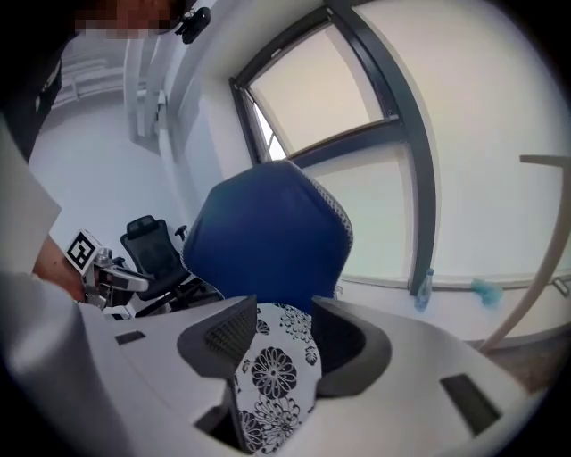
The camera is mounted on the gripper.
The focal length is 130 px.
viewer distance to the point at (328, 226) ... 23.1 cm
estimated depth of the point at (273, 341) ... 22.7 cm
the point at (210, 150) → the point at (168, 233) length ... 101.4 cm
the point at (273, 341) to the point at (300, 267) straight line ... 16.5 cm
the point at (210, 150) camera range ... 72.4 cm
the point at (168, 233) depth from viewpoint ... 113.8 cm
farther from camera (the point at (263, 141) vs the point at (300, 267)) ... The point at (263, 141)
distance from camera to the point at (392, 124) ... 37.7 cm
